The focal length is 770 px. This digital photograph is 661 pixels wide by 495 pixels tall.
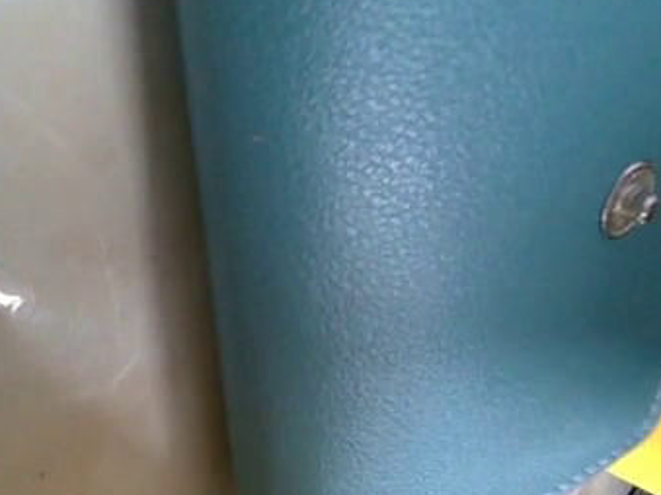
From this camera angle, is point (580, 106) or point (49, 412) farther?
point (580, 106)

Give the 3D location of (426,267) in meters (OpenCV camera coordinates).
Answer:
(0.010, 0.002, 0.085)

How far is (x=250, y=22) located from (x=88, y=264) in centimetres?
2.4

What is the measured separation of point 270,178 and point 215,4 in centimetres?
1.6

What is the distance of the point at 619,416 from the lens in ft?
0.418

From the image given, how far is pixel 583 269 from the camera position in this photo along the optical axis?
10.5cm

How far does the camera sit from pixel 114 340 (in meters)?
0.070

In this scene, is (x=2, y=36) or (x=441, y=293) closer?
(x=2, y=36)

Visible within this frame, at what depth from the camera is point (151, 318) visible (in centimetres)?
7.3

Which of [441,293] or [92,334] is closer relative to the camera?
[92,334]

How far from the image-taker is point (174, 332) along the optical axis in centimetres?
7.7

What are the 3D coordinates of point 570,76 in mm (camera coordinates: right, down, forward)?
(26, -18, 87)

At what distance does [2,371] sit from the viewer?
0.060m

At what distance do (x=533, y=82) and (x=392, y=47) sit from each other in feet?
0.068

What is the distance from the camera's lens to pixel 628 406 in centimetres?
12.8

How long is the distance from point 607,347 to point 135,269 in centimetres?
7.6

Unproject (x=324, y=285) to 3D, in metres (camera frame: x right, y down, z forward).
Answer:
(-0.001, 0.004, 0.077)

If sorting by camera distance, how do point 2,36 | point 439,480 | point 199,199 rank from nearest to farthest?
point 2,36 < point 199,199 < point 439,480

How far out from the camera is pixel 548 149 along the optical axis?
0.295 feet

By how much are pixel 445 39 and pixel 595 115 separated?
0.028m

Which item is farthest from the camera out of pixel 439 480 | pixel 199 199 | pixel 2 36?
pixel 439 480

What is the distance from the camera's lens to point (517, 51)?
8.1 centimetres

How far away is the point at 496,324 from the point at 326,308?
0.092ft
